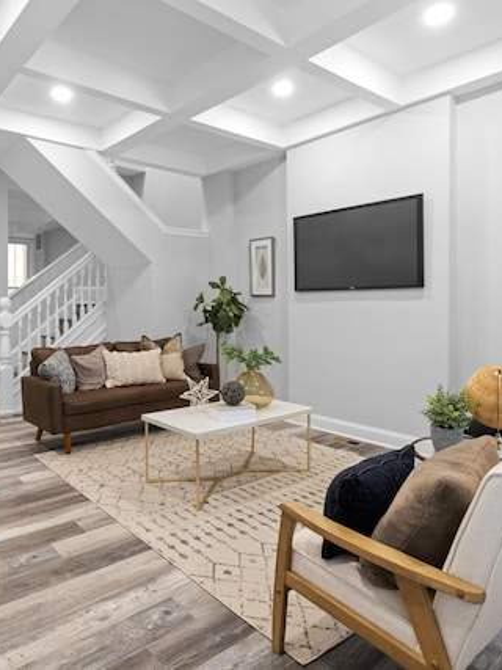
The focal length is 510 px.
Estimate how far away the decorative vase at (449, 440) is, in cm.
220.9
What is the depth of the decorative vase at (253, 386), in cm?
341.0
